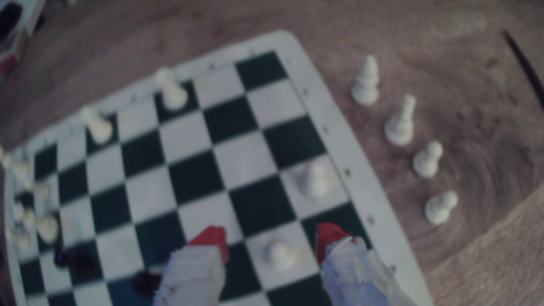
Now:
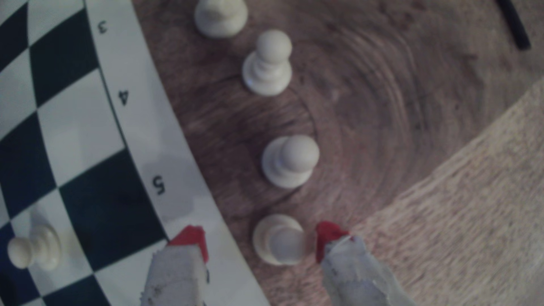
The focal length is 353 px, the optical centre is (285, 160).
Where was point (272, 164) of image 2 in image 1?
[430, 208]
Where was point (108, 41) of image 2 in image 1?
[332, 139]
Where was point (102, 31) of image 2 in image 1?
[326, 132]
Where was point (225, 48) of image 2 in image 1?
[402, 150]
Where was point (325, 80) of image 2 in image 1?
[452, 169]
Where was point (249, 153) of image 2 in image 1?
[418, 206]
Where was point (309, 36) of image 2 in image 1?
[443, 144]
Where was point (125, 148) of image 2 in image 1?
[349, 199]
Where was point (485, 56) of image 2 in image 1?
[534, 147]
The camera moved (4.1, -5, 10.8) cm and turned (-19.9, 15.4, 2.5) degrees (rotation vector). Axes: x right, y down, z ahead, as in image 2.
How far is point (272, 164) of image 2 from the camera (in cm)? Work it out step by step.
Match in image 1: (430, 208)
Lens distortion: too large to triangulate
Estimated depth ≈ 12.5 cm
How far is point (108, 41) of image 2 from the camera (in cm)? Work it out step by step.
Match in image 1: (332, 139)
Lens distortion: too large to triangulate
Estimated depth ≈ 12.3 cm
